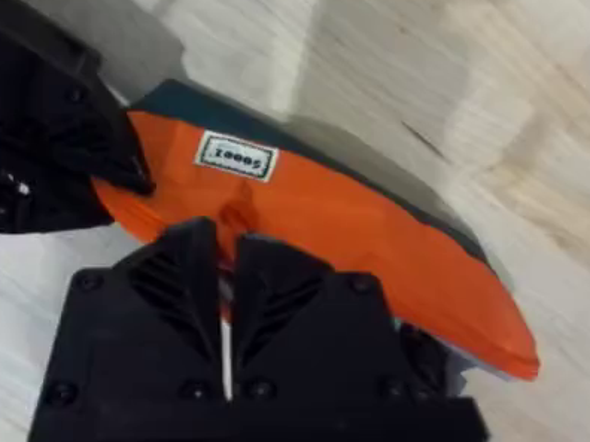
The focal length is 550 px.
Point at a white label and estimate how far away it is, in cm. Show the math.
Location: (231, 155)
Opposite edges: (198, 146), (274, 165)
Size in pixels = sqrt((274 - 198)**2 + (165 - 146)**2) = 78 px
Actual size ~ 3.7 cm
Depth = focal length * actual size / size in pixels = 550 * 3.7 / 78 = 26.1 cm
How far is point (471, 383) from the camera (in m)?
0.334
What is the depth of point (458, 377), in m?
0.285
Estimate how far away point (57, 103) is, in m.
0.187
